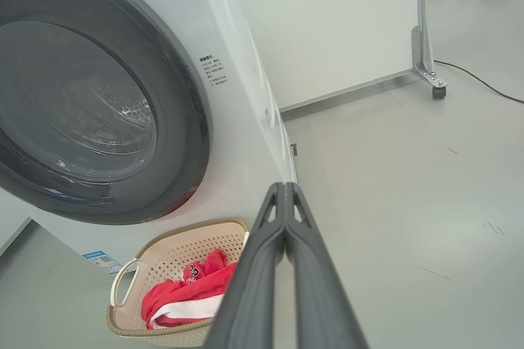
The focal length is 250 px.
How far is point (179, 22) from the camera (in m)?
0.33
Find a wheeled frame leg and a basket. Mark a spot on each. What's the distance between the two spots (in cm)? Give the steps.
Wheeled frame leg: at (421, 71), depth ≈ 93.6 cm
Basket: at (182, 247), depth ≈ 58.1 cm
Gap across the image ≈ 94.5 cm
Depth gap = 93.6 - 58.1 = 35.5 cm
Total distance = sqrt(gap across the image^2 + depth gap^2) = sqrt(94.5^2 + 35.5^2) = 100.9 cm
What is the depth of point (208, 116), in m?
0.38
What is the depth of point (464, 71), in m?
0.95
